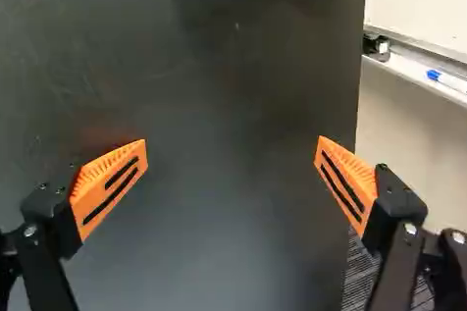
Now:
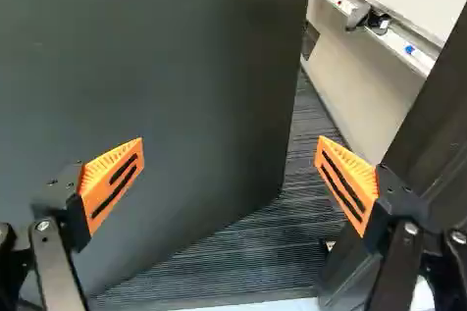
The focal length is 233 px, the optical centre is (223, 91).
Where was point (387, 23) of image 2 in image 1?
[386, 46]
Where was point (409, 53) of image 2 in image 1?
[435, 80]
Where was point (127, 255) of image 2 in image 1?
out of view
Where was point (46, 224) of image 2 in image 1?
on the gripper
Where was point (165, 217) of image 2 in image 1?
out of view
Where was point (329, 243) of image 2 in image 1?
out of view
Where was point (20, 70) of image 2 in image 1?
out of view
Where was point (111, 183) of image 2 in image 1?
on the gripper
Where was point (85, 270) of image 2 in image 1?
out of view
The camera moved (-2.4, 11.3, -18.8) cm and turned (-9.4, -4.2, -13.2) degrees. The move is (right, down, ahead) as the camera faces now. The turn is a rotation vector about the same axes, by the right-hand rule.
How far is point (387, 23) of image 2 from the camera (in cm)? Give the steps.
In image 1: (386, 46)
Lens distortion: small
With the camera's turn undone = (386, 46) rotated by (9.4, 4.2, 13.2) degrees = (430, 46)
Shift in x = 430 - 387 = 43 px
Pixels from centre = 430 - 223 = 207 px
Depth = (focal length * move right - pixels from centre * move ahead) / shift = (233 * (-2.4) - 207 * (-18.8)) / 43 = (-559.2 - (-3891.6)) / 43 = 3332.4 / 43 = 77.5 cm
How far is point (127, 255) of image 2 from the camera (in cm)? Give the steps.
In image 1: out of view, so can't triangulate
Depth by eye ~ 74.9 cm
